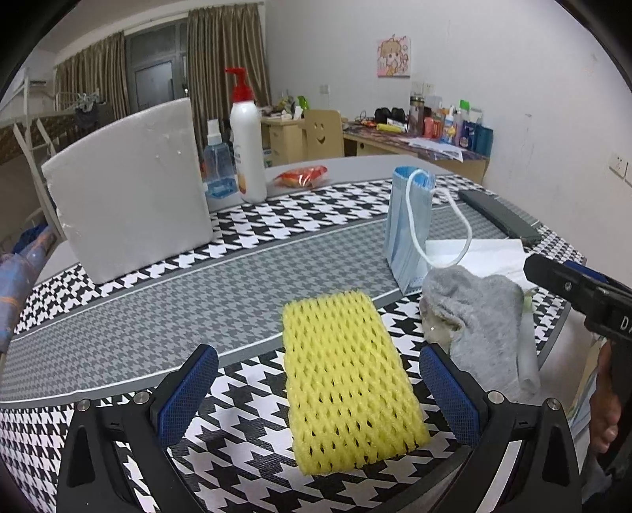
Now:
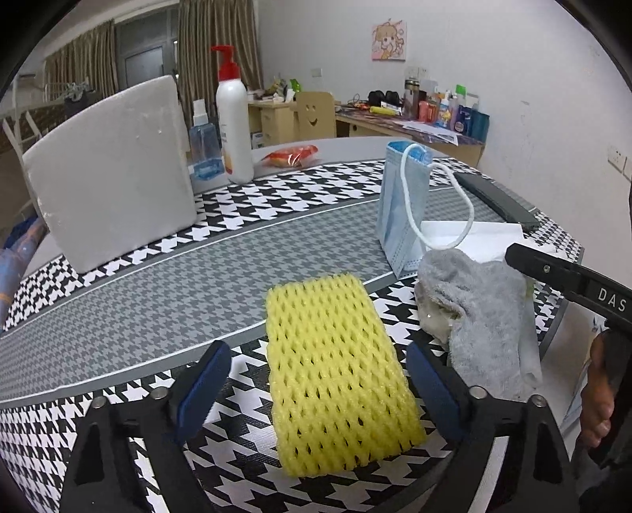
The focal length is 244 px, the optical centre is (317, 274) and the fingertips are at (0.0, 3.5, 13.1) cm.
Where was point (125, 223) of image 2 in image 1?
[141, 236]
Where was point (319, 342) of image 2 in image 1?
[332, 352]
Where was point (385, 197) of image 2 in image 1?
[392, 219]
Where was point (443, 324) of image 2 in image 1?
[445, 335]
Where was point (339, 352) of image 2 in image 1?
[350, 361]
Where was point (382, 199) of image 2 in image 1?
[389, 221]
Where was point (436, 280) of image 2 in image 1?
[439, 295]
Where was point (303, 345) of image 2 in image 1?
[317, 355]
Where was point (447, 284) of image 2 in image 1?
[448, 299]
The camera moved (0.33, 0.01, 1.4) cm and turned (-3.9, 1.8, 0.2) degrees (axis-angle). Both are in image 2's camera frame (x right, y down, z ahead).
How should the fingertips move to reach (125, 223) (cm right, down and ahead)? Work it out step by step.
Same point in image 1: (141, 236)
Lens distortion: too large to triangulate
Estimated depth ≈ 18.2 cm
Right of the camera ≈ -19.1 cm
Down from the camera ≈ -5.1 cm
From the fingertips = (right, down, depth) - fingertips = (-19.1, -5.1, 18.2) - (0.0, 3.5, 13.1) = (-19.1, -8.6, 5.1) cm
Between the fingers? no
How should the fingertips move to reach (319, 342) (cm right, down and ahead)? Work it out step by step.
Same point in image 1: (332, 352)
Lens distortion: small
Without the rotation = (332, 352) rotated by (3.9, -1.8, -0.2) degrees = (324, 334)
Disparity in y = 334 - 342 = -8 px, too small to triangulate
Estimated depth ≈ 12.5 cm
Right of the camera = (x - centre x) × depth / focal length = (319 - 317) × 12.5 / 244 = 0.1 cm
Down from the camera = (y - centre y) × depth / focal length = (342 - 274) × 12.5 / 244 = 3.5 cm
From the fingertips = (right, down, depth) - fingertips = (0.1, 3.5, 12.5) - (0.0, 3.5, 13.1) = (0.1, 0.0, -0.6) cm
Between the fingers? yes
